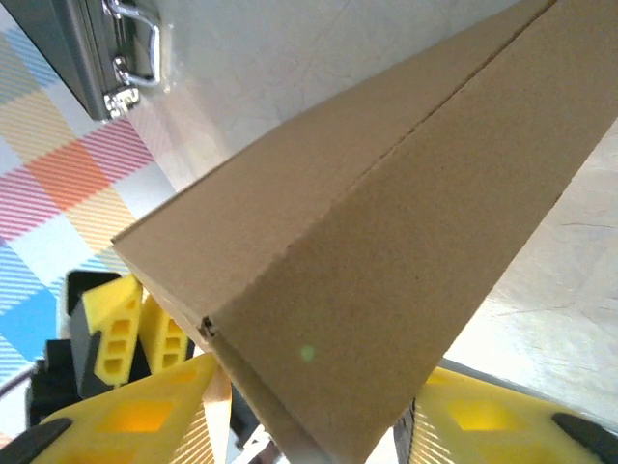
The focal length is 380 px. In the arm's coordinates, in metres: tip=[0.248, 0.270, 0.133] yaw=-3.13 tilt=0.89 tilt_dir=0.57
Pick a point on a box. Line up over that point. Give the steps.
Box: at (386, 222)
Spot straight below the gripper: (543, 146)
Gap right in the picture: about -0.003 m
Gap up in the picture: about 0.036 m (as if seen from straight overhead; perspective puts the point's pixel below the landing spot)
Picture right, in the arm's axes = (cos(yaw), sin(yaw)) = (cos(-3.13), sin(-3.13)) = (-1.000, -0.012)
Picture up, in the arm's axes = (-sin(yaw), cos(yaw)) = (0.012, -1.000)
Move = gap right * picture right + gap up * picture up = -0.003 * (-1.000, -0.012) + 0.036 * (0.012, -1.000) = (0.003, -0.036) m
Goal = tip + move = (0.248, 0.270) + (0.003, -0.036) = (0.251, 0.234) m
Length of the move = sqrt(0.003^2 + (-0.036)^2) = 0.036 m
Lined up to begin with (within 0.02 m)? 0.036 >= 0.02, so no
